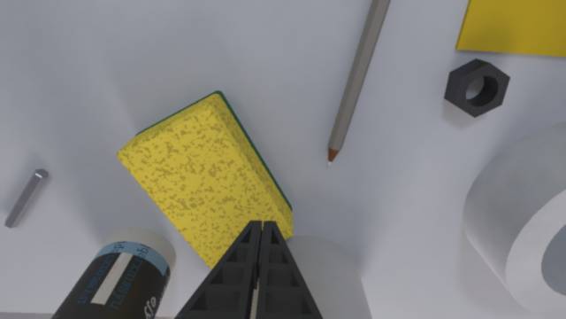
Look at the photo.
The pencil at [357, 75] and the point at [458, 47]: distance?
About 5.6cm
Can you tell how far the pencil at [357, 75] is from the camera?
About 17.2cm
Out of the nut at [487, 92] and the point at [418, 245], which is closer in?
The nut at [487, 92]
